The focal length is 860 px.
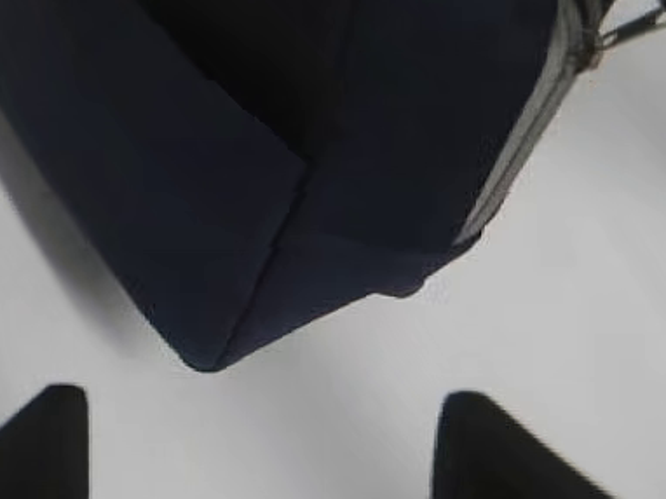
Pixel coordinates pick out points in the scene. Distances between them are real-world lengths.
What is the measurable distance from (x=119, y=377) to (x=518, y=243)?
0.692 ft

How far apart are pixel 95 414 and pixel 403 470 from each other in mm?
137

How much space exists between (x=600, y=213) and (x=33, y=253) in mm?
289

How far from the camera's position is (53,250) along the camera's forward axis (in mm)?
364

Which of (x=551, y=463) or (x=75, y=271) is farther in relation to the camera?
(x=75, y=271)

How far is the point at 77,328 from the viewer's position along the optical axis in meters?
0.357

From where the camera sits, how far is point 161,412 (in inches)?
14.04

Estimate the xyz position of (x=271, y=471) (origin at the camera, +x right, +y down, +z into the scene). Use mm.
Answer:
(-26, 94, 364)

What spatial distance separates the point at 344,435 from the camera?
380 mm

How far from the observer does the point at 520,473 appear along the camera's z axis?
3.76 inches

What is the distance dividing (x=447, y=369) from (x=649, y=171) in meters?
0.173

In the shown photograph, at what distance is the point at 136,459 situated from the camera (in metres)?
0.347

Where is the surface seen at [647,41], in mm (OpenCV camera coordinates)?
(181, -121, 521)

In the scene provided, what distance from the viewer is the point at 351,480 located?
1.228 feet

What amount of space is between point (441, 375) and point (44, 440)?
12.71 inches

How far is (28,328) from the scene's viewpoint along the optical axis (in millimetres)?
350

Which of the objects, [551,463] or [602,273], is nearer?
[551,463]

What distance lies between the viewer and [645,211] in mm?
477

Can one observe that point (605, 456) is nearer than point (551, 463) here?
No

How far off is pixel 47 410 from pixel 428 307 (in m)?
0.321

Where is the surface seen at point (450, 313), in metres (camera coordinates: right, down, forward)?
(0.056, 0.030, 0.418)
